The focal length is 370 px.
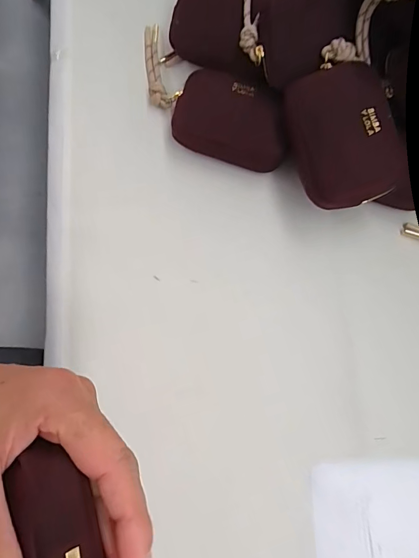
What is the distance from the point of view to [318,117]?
0.315 m

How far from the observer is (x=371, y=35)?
31.6cm

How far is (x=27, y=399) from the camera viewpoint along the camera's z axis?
148 mm

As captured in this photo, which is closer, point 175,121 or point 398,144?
point 398,144

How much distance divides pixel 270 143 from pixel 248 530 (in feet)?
1.112

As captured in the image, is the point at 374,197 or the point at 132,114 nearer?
the point at 374,197

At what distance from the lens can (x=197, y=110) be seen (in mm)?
347

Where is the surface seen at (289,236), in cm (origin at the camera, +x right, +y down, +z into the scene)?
(7.7, -4.1, 35.8)

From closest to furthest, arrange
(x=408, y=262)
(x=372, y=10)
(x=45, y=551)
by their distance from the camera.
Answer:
(x=45, y=551) → (x=372, y=10) → (x=408, y=262)

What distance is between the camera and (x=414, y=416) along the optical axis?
1.042 ft

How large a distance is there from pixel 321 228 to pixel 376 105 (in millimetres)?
108

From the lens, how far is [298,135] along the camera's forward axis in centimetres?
32.7

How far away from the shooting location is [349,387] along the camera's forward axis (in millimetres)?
337

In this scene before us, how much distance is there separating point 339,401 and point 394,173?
0.202m

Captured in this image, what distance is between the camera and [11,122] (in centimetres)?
145.6

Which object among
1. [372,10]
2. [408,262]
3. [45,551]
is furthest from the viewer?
[408,262]

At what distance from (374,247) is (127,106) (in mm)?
277

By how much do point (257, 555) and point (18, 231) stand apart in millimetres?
1332

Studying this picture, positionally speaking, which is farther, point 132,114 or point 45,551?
point 132,114

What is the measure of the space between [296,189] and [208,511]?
29.6cm

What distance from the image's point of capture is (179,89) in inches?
13.90

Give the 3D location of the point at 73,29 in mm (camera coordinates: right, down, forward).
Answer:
(-135, -248, 371)

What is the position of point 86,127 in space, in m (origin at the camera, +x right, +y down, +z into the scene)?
(-0.122, -0.151, 0.373)
